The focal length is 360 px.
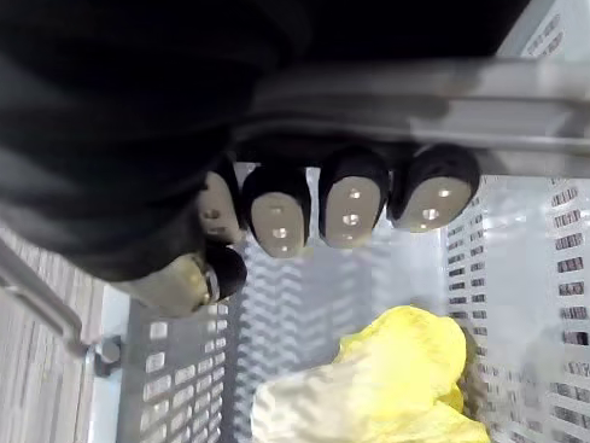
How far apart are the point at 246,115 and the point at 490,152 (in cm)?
5.6

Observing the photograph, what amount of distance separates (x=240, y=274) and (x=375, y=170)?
5.2 centimetres

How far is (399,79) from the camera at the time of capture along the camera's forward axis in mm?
71

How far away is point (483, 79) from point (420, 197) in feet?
0.091

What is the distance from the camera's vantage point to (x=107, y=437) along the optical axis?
148 millimetres

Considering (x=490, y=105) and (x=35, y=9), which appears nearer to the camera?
(x=35, y=9)

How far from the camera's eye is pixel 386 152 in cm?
8.7

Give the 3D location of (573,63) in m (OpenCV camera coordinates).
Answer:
(0.052, -0.029, 0.072)

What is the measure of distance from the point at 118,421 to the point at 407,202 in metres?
0.153

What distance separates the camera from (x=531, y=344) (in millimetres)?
213

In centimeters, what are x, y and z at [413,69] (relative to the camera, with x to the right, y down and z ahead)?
(2.1, -2.7, 7.1)

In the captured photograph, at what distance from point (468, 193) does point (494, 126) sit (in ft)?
0.051

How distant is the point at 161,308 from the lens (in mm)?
91

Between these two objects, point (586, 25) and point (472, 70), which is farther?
point (586, 25)

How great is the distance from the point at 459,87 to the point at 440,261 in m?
0.308

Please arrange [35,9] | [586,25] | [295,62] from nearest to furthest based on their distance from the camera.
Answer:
1. [35,9]
2. [295,62]
3. [586,25]

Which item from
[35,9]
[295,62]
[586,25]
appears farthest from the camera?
[586,25]

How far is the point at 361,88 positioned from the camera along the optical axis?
0.237ft

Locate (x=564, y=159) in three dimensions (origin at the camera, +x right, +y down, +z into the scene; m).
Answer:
(0.063, -0.014, 0.089)

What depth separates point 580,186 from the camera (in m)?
0.180

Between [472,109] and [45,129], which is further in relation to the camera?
[472,109]

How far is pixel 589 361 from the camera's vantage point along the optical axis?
16.5 cm

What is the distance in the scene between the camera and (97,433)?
0.484ft
